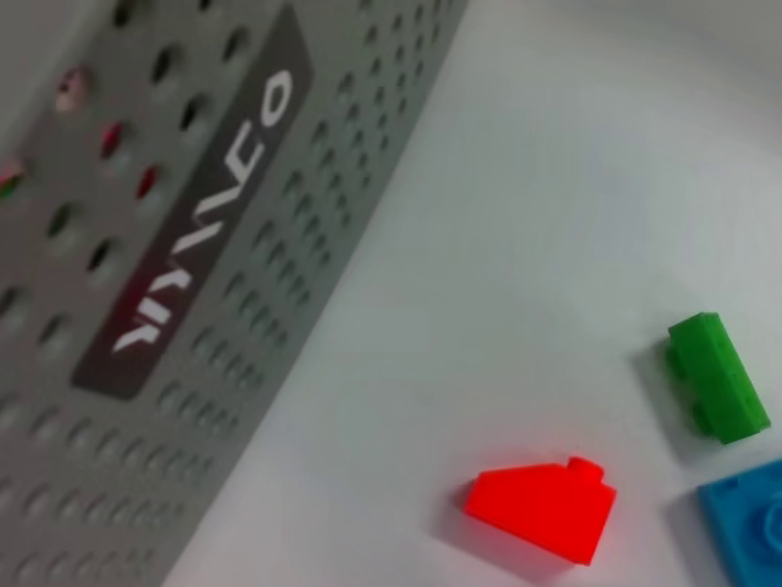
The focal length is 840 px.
For horizontal centring in the image, the green block at 702,358 has to move to the left.
the way the red block at 554,505 has to move sideways to be horizontally centred in the shot: left.
toward the black rectangular label, the camera-relative depth direction for the green block at 702,358: closer
With respect to the green block at 702,358, the black rectangular label is positioned to the left in the frame.
